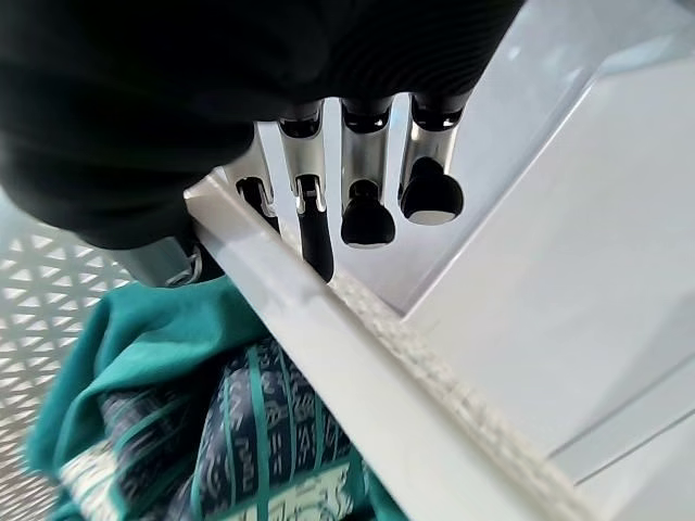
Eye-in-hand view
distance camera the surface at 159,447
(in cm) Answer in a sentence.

I'd say 11.8 cm.

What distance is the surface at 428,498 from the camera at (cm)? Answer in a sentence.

I'd say 6.5 cm.

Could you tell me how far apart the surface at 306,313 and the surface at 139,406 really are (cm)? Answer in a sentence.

The distance is about 7.7 cm.

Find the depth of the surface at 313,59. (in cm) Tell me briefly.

Maybe 6.2 cm.

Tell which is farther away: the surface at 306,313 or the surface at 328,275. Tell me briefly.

the surface at 328,275

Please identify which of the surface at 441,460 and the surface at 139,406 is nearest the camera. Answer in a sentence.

The surface at 441,460 is closest.

